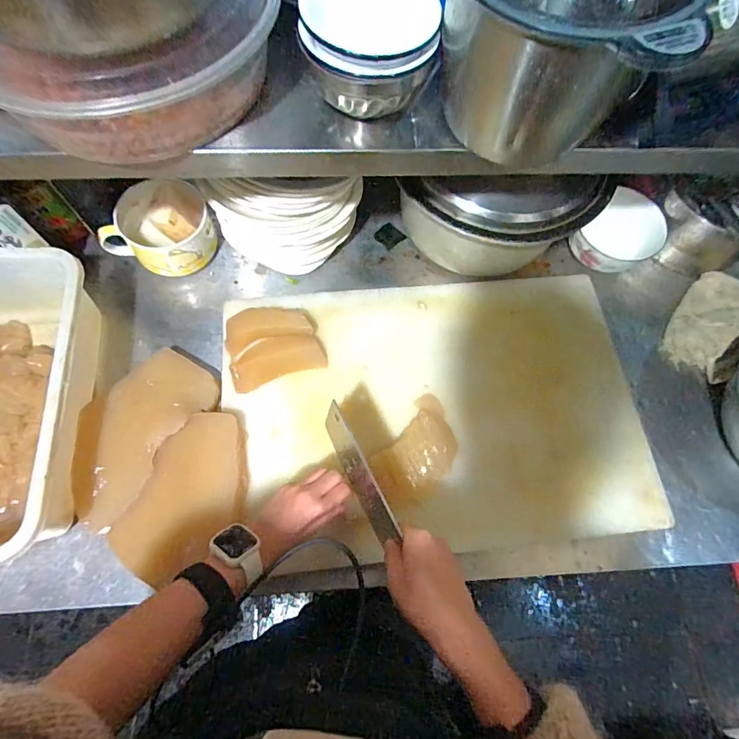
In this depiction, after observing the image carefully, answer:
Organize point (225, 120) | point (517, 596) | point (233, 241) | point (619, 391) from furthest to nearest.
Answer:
1. point (517, 596)
2. point (233, 241)
3. point (619, 391)
4. point (225, 120)

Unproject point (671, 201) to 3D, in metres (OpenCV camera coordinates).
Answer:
(0.476, -0.264, 0.686)

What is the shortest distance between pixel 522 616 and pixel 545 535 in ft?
2.739

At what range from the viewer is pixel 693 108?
1.401 ft

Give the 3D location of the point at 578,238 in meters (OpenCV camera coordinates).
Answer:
(0.339, -0.213, 0.705)

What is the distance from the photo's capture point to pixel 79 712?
25.6cm

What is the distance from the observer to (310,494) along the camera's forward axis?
0.483 m

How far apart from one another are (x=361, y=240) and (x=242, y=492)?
45.6 centimetres

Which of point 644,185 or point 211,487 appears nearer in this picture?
point 211,487

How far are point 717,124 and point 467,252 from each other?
0.319 metres

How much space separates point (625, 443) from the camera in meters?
0.618

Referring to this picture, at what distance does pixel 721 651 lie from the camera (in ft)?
3.946

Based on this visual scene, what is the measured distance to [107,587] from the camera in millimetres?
548

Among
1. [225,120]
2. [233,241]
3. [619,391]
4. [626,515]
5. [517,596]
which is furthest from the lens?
[517,596]

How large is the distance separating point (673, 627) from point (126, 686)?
146.0 centimetres

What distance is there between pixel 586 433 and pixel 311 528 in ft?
1.362

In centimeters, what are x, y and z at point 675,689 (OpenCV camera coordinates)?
(83.0, 86.7, 117.9)

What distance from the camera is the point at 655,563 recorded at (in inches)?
22.78

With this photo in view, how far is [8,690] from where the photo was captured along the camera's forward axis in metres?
0.249

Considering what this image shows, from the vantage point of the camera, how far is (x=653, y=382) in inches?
26.58

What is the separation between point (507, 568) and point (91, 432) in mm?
584

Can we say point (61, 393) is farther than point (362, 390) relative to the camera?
No

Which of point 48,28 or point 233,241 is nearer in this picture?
point 48,28
